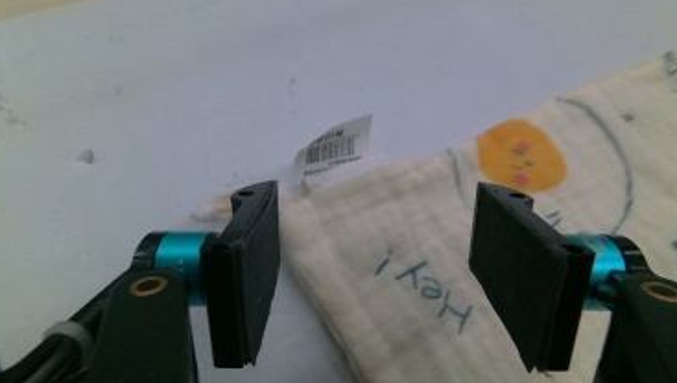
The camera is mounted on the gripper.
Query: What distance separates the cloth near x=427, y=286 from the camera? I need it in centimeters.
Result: About 13 centimeters from the camera.
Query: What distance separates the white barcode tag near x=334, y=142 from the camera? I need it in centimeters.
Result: About 15 centimeters from the camera.
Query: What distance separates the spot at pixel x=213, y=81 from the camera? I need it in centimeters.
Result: About 17 centimeters from the camera.
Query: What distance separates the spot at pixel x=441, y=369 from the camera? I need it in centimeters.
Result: About 11 centimeters from the camera.
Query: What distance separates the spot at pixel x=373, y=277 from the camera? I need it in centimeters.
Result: About 13 centimeters from the camera.
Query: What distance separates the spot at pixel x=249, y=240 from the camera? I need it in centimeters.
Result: About 7 centimeters from the camera.
